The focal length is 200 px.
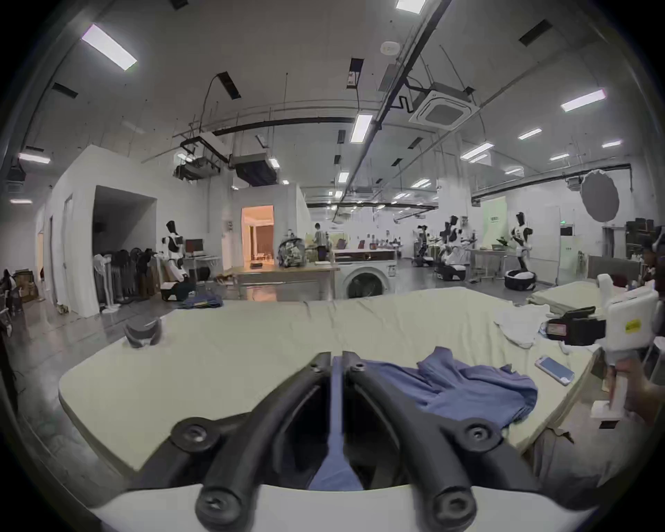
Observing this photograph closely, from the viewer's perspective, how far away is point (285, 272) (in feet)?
4.977

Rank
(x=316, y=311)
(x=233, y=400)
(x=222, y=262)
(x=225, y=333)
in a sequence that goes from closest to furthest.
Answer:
(x=233, y=400) < (x=225, y=333) < (x=316, y=311) < (x=222, y=262)

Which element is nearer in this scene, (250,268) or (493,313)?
(493,313)

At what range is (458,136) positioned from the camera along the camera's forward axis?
5.561 metres

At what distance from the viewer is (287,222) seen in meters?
6.494

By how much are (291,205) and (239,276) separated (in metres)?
5.456

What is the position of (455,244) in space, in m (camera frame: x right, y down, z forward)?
(2.925, -0.538, 4.106)

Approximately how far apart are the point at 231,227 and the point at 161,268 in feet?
9.853

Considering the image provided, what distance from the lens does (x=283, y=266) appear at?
1.726m

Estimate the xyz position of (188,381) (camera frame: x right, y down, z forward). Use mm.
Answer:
(-395, 314, 383)

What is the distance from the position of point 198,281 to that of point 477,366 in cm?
591.1

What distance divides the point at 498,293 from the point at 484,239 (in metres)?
2.410

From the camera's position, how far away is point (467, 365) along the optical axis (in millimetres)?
440

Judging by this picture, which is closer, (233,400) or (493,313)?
(233,400)

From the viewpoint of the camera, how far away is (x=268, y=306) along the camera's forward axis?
1.109 metres

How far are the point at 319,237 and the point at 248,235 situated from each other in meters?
2.595

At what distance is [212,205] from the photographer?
549.9 centimetres

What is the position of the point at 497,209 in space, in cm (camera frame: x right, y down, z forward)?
(430.1, -148.7, 383.9)

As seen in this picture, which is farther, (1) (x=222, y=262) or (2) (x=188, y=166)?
(1) (x=222, y=262)

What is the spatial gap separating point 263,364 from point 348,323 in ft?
1.376

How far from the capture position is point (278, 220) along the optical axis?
6467 mm

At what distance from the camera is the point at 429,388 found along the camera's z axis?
1.280 ft

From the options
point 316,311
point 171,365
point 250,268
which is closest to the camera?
point 171,365
